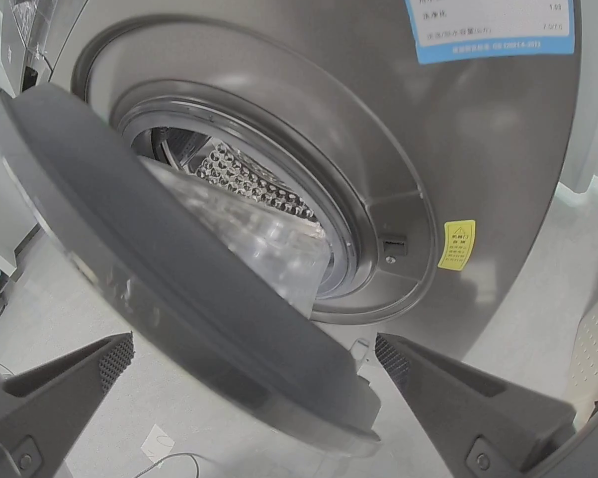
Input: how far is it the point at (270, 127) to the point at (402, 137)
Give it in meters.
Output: 0.079 m
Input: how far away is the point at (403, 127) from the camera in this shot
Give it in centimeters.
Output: 11.0 cm
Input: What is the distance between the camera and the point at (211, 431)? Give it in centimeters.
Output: 55.3 cm
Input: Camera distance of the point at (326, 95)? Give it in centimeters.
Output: 11.3 cm
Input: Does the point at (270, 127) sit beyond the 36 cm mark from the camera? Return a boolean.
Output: false
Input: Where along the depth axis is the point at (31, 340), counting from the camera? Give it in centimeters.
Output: 94.2 cm
